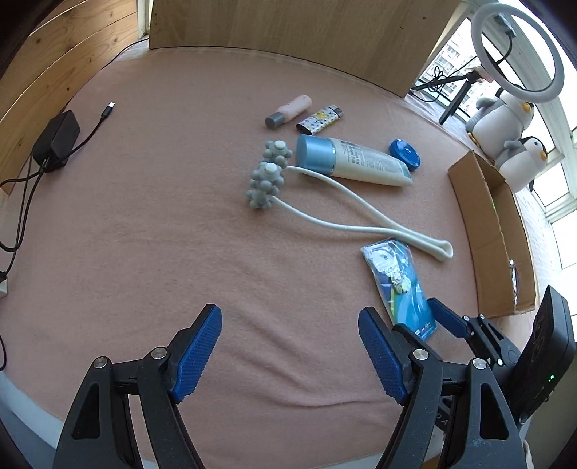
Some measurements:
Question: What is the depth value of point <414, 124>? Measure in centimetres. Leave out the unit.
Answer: 34.0

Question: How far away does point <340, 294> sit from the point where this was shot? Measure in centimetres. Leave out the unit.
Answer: 17.8

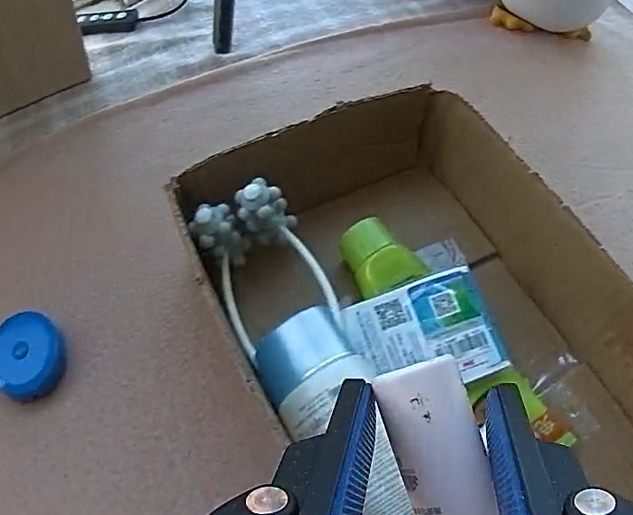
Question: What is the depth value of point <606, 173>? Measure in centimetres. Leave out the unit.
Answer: 35.6

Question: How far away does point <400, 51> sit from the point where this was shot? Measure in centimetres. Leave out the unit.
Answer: 42.4

